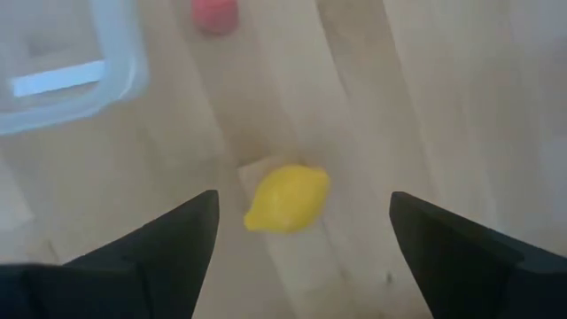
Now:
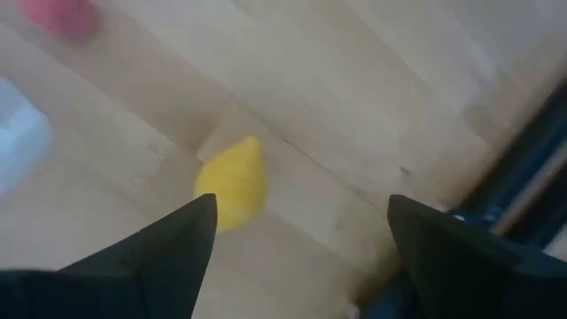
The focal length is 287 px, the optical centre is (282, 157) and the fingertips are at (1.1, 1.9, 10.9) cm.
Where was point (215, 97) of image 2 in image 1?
[281, 133]
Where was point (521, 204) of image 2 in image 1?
out of view
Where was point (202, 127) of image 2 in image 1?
[257, 151]
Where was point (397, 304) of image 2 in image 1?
out of view
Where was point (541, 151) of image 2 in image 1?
out of view
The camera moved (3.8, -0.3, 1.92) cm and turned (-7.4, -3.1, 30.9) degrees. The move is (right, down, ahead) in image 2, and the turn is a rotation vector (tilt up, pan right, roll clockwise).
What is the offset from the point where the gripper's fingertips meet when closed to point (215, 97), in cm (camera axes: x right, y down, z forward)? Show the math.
In image 1: (281, 133)
Lens distortion: small
Corrected for the turn = (281, 133) rotated by (7.4, 3.1, -30.9) degrees = (274, 97)
Shift in x = 274 - 215 = 59 px
Pixels from centre = 274 - 282 = -8 px
Depth = (focal length × move right - pixels from centre × move ahead) / shift = (287 × 3.8 - (-8) × 1.92) / 59 = (1090.6 - (-15.36)) / 59 = 1105.96 / 59 = 18.7 cm
Right of the camera = (x - centre x) × depth / focal length = (215 - 282) × 18.7 / 287 = -4.4 cm
Down from the camera = (y - centre y) × depth / focal length = (97 - 157) × 18.7 / 287 = -3.9 cm
From the fingertips = (right, down, depth) - fingertips = (-4.4, -3.9, 18.7) - (1.1, 1.9, 10.9) = (-5.5, -5.8, 7.8) cm
If I closed now, would that point be between the fingertips? no
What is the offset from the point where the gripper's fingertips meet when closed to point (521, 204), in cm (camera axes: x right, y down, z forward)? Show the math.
In image 1: out of view, so can't triangulate
Depth by eye ≈ 21.3 cm
Right of the camera ≈ 18.0 cm
Down from the camera ≈ 3.5 cm
From the fingertips = (right, down, depth) - fingertips = (18.0, 3.5, 21.3) - (1.1, 1.9, 10.9) = (16.9, 1.6, 10.4) cm
If I closed now, would that point be between the fingertips? no
